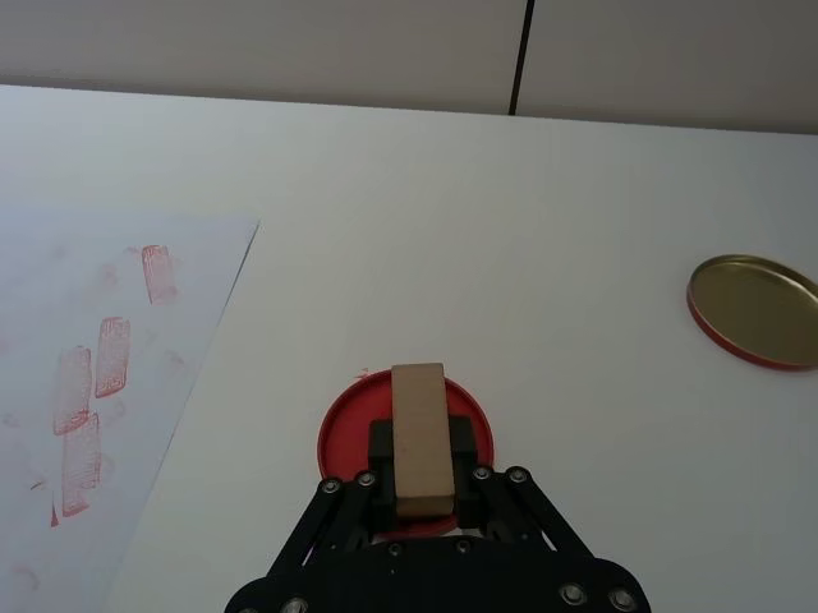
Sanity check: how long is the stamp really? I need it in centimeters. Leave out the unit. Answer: 4.9
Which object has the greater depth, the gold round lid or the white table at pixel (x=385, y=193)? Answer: white table
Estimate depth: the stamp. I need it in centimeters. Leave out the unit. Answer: 16.2
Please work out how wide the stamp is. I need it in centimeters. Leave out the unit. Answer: 1.8
